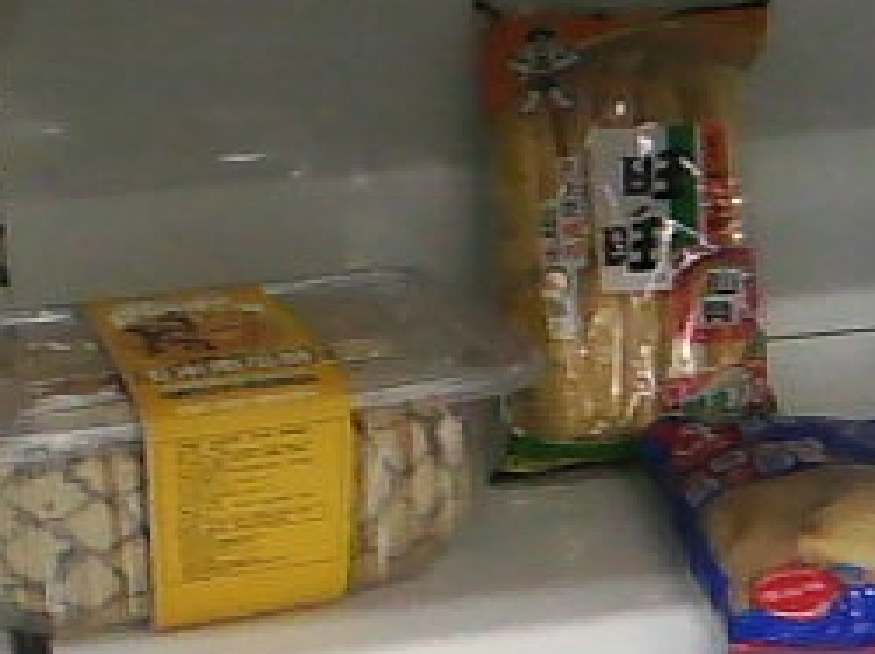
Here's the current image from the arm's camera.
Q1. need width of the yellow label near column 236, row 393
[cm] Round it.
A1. roughly 7 cm

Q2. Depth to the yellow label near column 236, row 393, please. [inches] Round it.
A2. roughly 24 in

